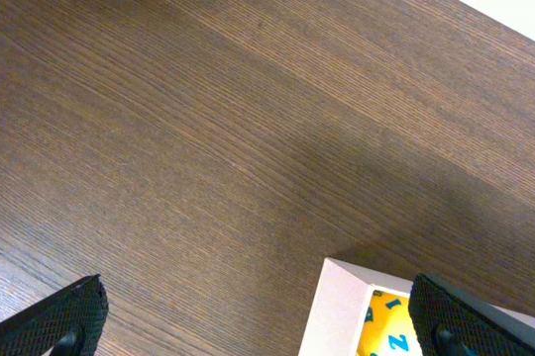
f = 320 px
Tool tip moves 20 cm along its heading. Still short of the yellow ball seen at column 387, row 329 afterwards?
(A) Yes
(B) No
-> B
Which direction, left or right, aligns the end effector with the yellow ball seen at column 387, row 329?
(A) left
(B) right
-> B
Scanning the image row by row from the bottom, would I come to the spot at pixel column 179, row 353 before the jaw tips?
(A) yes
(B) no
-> A
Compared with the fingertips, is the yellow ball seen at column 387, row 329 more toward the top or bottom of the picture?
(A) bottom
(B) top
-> A
